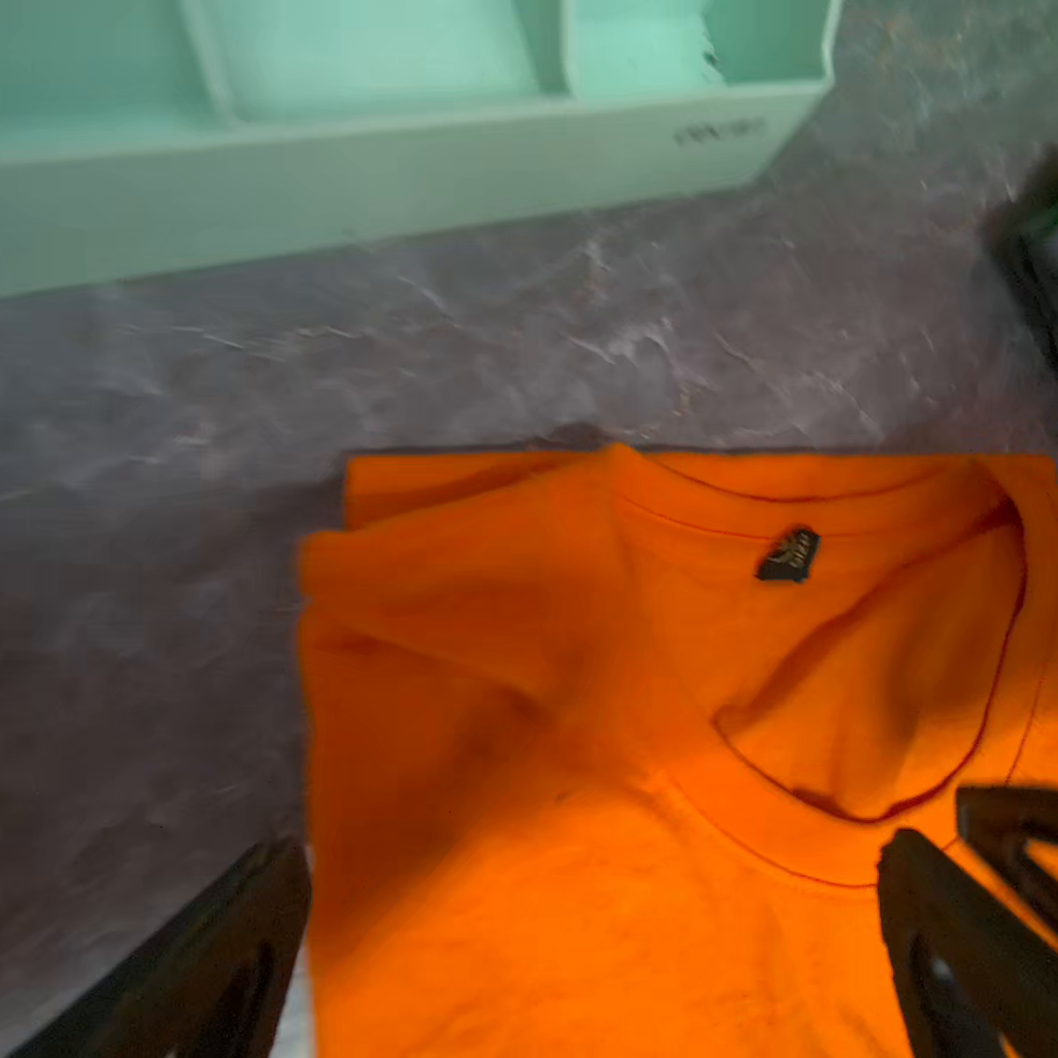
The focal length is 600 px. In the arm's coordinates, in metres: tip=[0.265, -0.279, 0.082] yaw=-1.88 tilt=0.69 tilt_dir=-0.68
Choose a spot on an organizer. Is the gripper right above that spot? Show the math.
Organizer: pixel (398, 145)
Going straight down, the gripper lands at: (526, 782)
Gap right in the picture ≈ -0.035 m
Gap up in the picture ≈ 0.140 m
Picture right, in the arm's axes = (cos(yaw), sin(yaw)) = (cos(-1.88), sin(-1.88)) = (-0.304, -0.953)
Picture up, in the arm's axes = (-sin(yaw), cos(yaw)) = (0.953, -0.304)
Move = gap right × picture right + gap up × picture up = -0.035 × (-0.304, -0.953) + 0.140 × (0.953, -0.304) = (0.144, -0.009) m
Goal = tip + move = (0.265, -0.279) + (0.144, -0.009) = (0.409, -0.288) m
Length of the move = √(0.144² + (-0.009)²) = 0.144 m
Lined up (within 0.02 m)? 0.144 ≥ 0.02, so no
